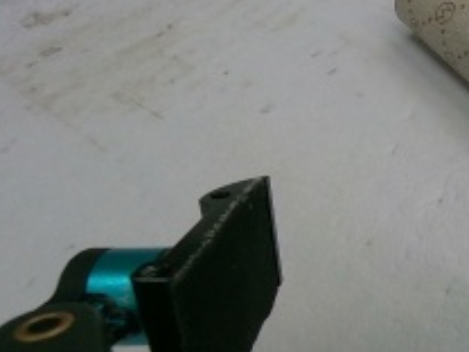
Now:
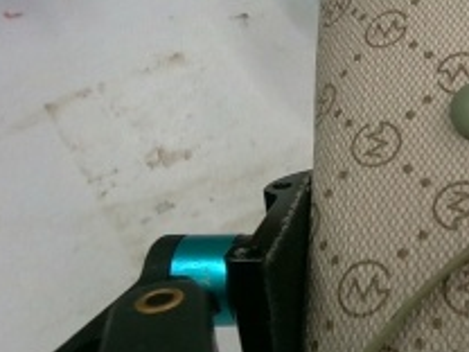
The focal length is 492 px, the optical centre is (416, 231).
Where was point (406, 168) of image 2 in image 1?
out of view
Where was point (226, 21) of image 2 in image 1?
out of view
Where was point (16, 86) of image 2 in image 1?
out of view
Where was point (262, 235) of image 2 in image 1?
on the gripper
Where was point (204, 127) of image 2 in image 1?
out of view
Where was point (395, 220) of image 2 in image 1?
out of view
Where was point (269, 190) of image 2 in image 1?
on the gripper
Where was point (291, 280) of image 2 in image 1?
on the gripper
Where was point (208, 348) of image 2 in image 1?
on the gripper
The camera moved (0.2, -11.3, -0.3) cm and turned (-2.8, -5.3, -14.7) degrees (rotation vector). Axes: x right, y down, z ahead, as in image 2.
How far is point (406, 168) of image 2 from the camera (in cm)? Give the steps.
Same point in image 1: out of view, so can't triangulate
Depth by eye ≈ 9.1 cm
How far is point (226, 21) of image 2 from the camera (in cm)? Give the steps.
Same point in image 1: out of view, so can't triangulate
Depth by eye ≈ 29.9 cm
